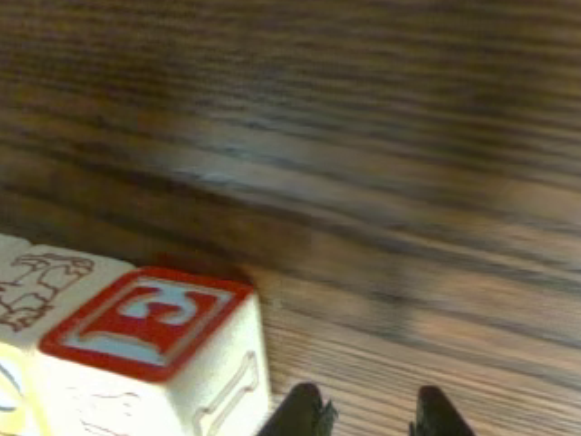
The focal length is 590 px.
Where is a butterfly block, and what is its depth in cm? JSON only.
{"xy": [154, 369], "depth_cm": 9.6}
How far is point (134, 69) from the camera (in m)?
0.11
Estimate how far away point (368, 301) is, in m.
0.11
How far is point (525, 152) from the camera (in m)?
0.09
